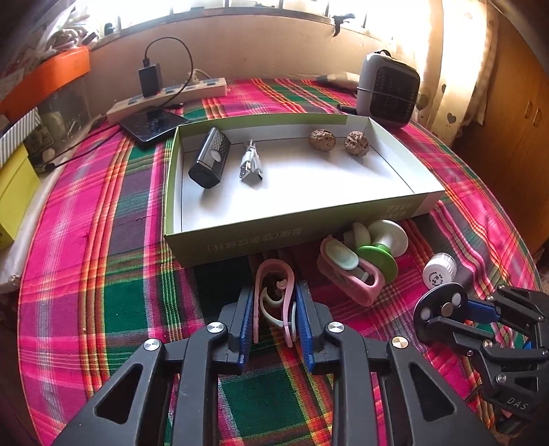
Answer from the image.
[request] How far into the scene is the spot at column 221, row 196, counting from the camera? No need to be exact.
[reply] Roughly 17cm.
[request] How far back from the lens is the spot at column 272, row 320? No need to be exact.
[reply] Roughly 11cm.
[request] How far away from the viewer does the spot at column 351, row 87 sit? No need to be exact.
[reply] Roughly 42cm.
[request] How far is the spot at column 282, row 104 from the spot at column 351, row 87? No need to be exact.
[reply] Roughly 26cm.
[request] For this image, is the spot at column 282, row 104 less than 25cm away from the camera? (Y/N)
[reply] N.
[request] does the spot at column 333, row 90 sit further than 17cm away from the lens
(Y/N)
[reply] Y.
